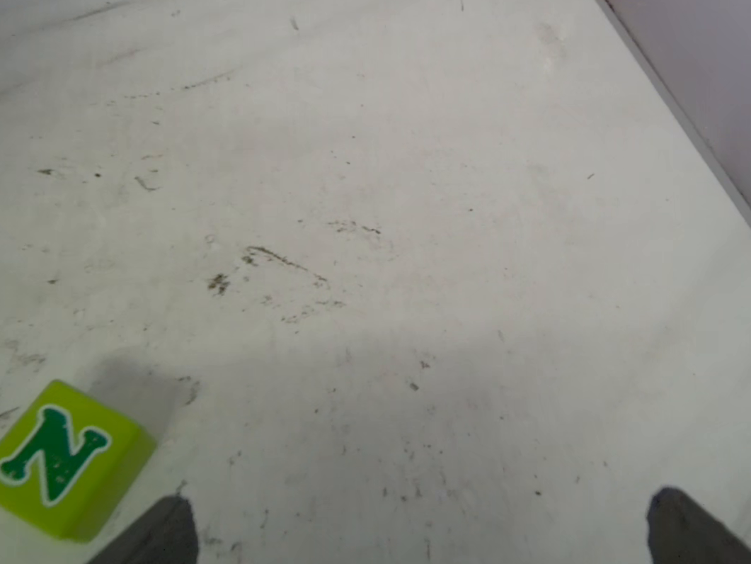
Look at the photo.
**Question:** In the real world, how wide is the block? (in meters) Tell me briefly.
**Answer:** From the image, the width of the block is estimated at 0.03 meters.

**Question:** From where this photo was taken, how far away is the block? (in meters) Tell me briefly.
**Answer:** The block sits 0.13 meters from the camera.

